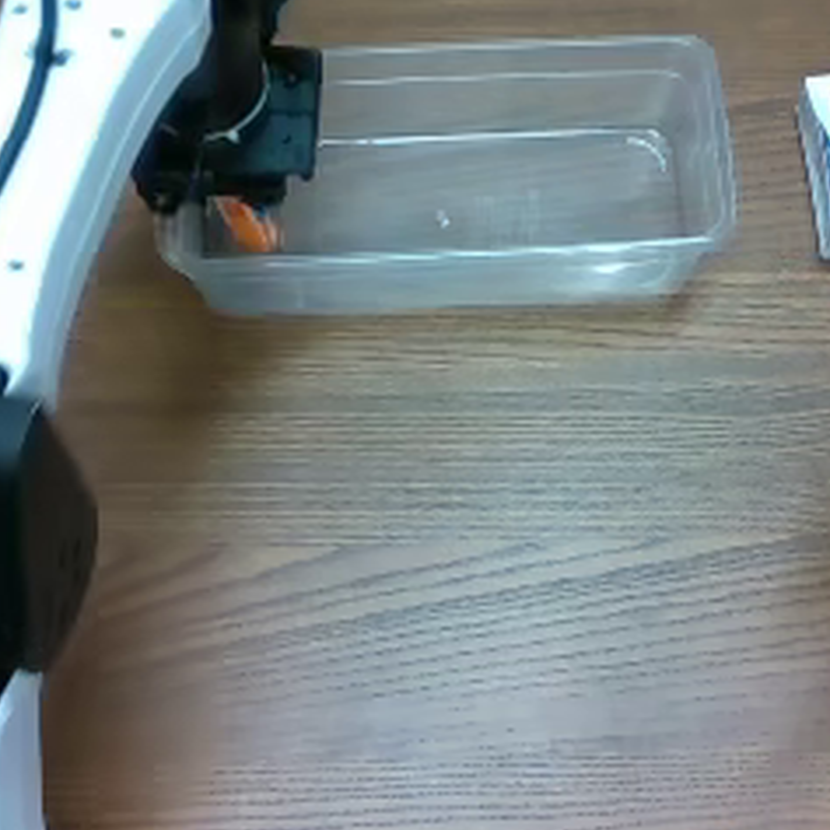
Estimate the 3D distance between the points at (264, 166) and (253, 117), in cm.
2.4
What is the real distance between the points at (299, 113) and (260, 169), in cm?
3.3
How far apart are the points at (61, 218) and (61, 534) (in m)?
0.102
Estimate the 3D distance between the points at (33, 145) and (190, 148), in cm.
20.7
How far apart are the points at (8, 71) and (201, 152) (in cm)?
19.7
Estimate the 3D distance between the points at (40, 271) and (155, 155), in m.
0.234
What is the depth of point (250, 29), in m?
0.657
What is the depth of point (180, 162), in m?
0.721
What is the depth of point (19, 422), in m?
0.463
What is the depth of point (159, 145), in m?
0.724
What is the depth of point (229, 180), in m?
0.727
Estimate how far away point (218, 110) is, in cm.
68.2
